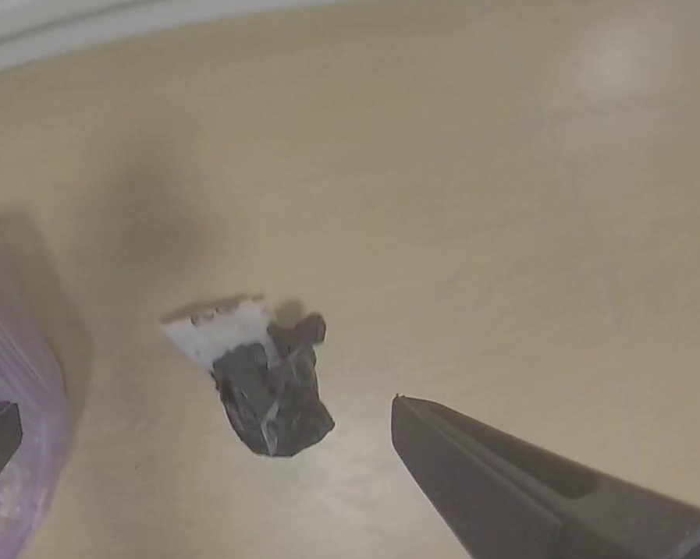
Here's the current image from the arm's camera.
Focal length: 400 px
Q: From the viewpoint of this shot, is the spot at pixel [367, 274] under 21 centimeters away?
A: Nope
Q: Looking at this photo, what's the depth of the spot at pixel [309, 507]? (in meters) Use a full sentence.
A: The spot at pixel [309, 507] lies at roughly 0.417 meters from the camera.
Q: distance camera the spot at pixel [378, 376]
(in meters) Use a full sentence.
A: The range from the camera to the spot at pixel [378, 376] is 0.455 meters.
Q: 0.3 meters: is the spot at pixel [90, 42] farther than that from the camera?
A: Yep
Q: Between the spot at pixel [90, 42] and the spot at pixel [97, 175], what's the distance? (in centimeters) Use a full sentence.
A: A string stretched from the spot at pixel [90, 42] to the spot at pixel [97, 175] would measure 22.7 centimeters.
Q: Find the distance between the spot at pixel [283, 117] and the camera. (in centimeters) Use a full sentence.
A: In camera coordinates, the spot at pixel [283, 117] has a depth of 48.5 centimeters.
